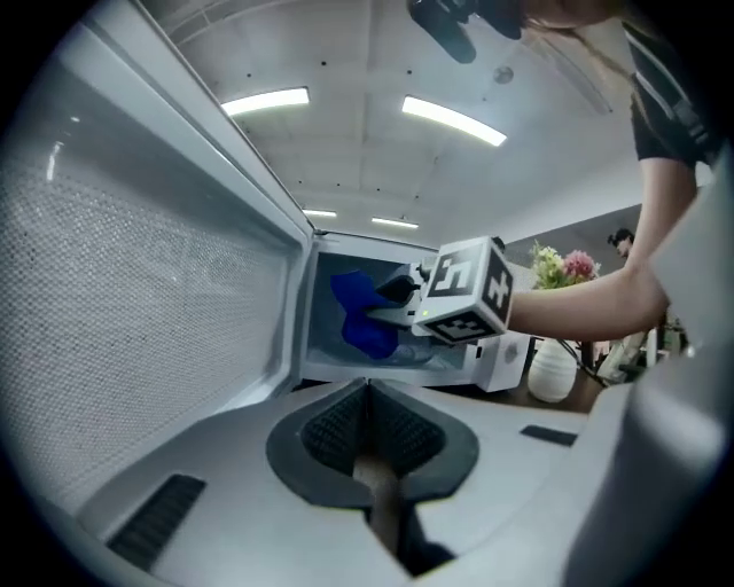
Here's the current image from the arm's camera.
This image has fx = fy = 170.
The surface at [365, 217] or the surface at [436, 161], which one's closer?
The surface at [436, 161] is nearer.

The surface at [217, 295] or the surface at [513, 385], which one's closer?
The surface at [217, 295] is nearer.

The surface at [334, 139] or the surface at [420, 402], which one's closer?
The surface at [420, 402] is nearer.

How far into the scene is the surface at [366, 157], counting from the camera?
I'd estimate 3.14 metres.

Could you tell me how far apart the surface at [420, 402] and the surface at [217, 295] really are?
The distance is about 0.14 metres.

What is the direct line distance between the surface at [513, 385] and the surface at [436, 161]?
It's about 4.05 metres.

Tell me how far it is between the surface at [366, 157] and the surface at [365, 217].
Best guess: 2.08 metres.

